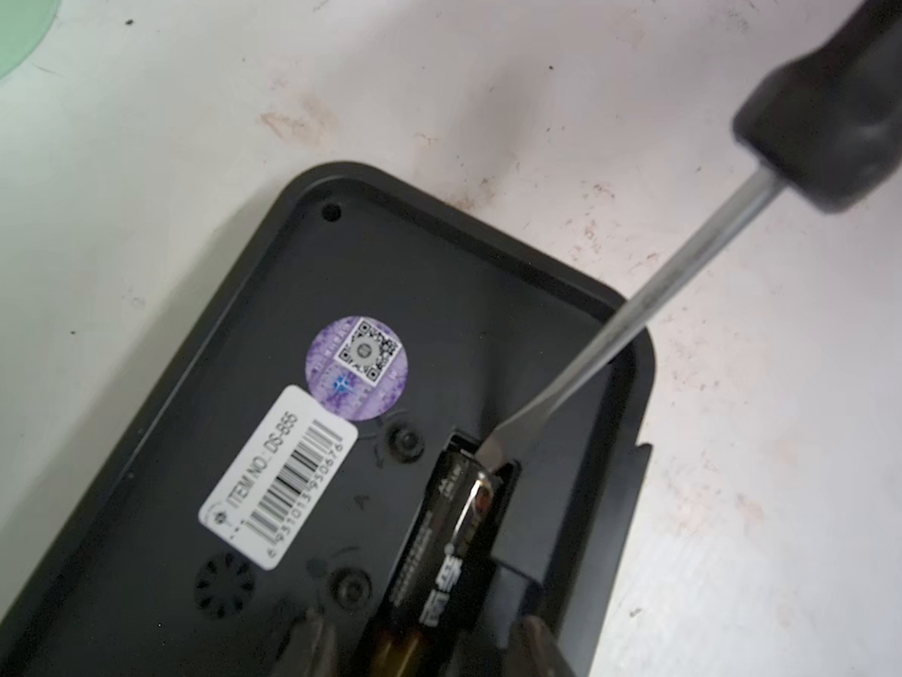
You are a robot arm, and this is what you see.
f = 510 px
If one sentence says the screwdriver @ (829, 121) is not left of centre and another says the screwdriver @ (829, 121) is not right of centre, which sentence is wrong, the first or the second?
Answer:
the second
Which appears later when sweeping across the photo from left to right, the white barcode sticker @ (256, 510) or the screwdriver @ (829, 121)?
Answer:
the screwdriver
Suppose both were swapped for identical balls at the same spots. Which ball would appear larger, the white barcode sticker @ (256, 510) or the screwdriver @ (829, 121)?
Answer:
the screwdriver
